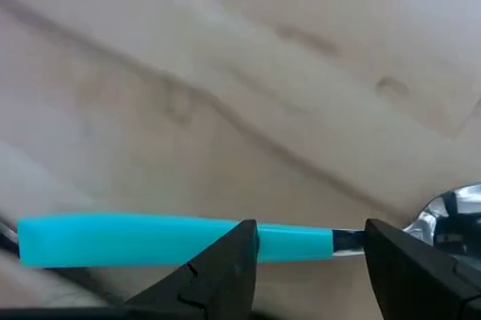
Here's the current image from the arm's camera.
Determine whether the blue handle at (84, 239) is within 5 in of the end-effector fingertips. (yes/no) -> Yes.
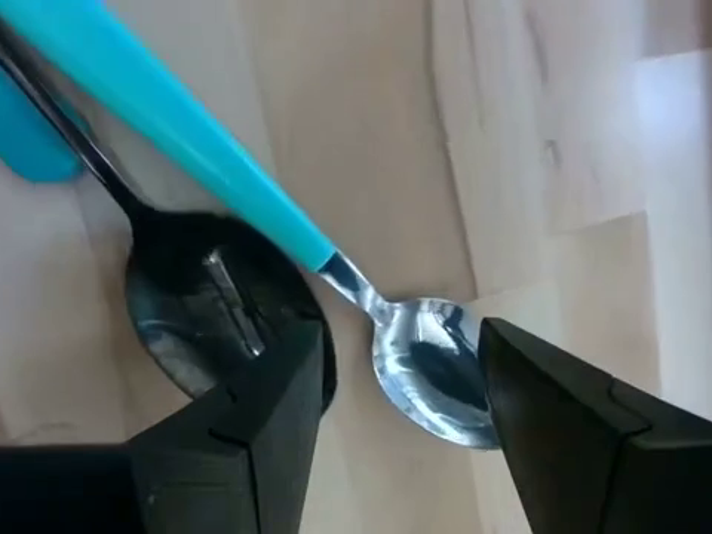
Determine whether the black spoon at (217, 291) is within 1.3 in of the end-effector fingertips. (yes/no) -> No.
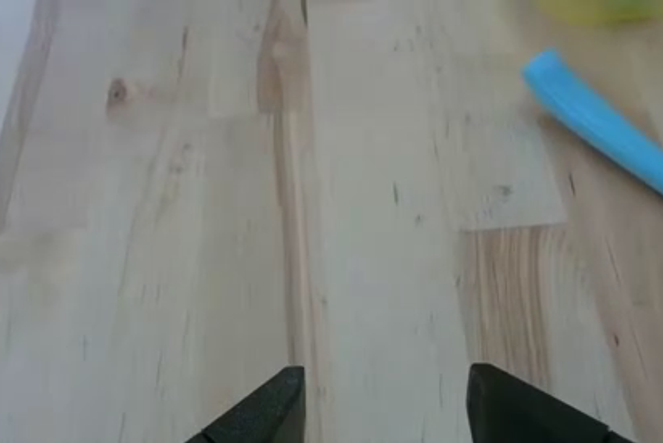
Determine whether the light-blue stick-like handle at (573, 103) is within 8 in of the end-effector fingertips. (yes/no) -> Yes.
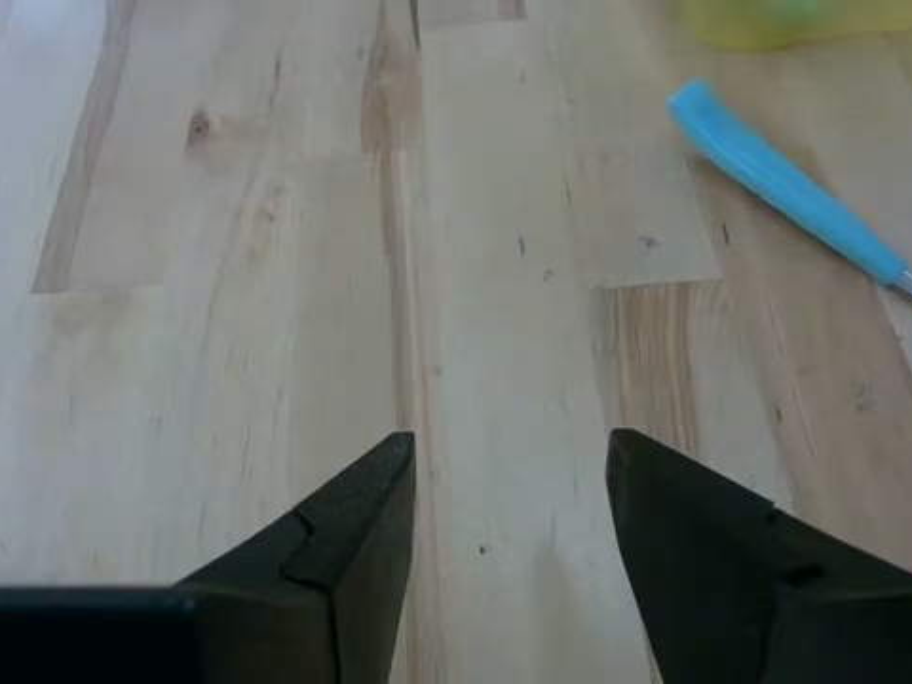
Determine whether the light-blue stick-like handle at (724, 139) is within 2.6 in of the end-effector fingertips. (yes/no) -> No.
